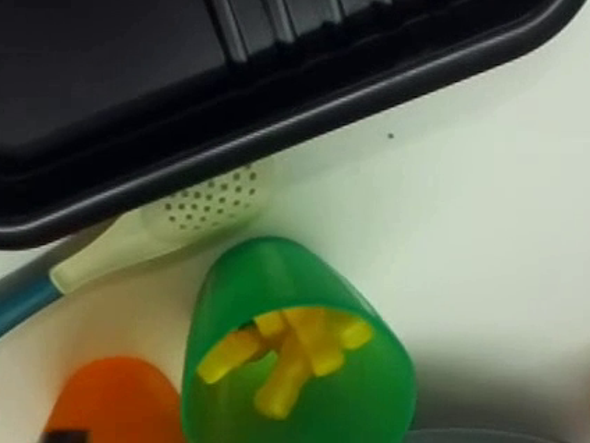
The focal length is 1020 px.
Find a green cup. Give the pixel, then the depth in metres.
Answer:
(301, 386), 0.383 metres

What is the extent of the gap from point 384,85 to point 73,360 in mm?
164

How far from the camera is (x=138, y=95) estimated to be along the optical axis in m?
0.364

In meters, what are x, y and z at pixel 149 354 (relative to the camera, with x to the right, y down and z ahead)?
(-0.059, 0.054, 0.410)

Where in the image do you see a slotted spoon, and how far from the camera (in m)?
(6, 311), 0.378 m

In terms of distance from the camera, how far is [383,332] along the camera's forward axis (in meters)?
0.335

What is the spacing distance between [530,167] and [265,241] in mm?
105

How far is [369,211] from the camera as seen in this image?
0.400 m

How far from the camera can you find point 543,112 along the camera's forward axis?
1.298ft

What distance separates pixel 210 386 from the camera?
1.203 ft

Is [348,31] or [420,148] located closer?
[348,31]

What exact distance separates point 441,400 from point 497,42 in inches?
6.41

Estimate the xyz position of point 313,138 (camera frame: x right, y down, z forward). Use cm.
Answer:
(0.6, -3.0, 38.4)

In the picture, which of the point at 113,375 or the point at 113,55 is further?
the point at 113,375

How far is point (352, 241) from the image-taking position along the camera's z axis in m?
0.405

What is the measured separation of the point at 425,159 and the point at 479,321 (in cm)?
7.7

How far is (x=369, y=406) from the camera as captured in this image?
364 mm

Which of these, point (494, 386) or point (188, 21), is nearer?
point (188, 21)

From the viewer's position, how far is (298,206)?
1.293 feet

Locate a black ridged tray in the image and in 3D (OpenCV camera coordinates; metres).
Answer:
[49, 13], at (-0.083, -0.070, 0.346)
